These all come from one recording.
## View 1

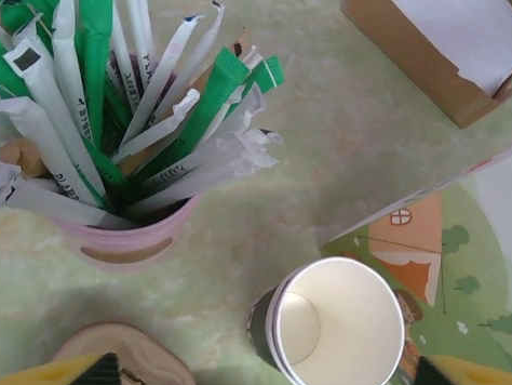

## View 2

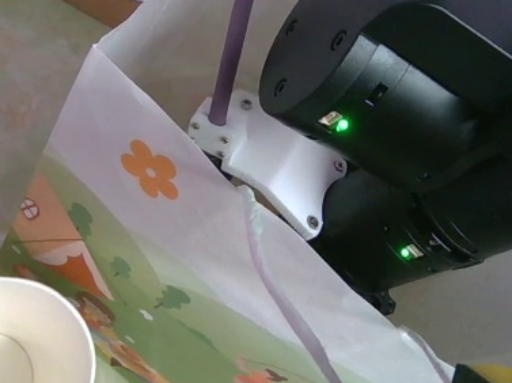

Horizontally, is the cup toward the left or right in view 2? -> left
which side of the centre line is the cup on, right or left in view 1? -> right
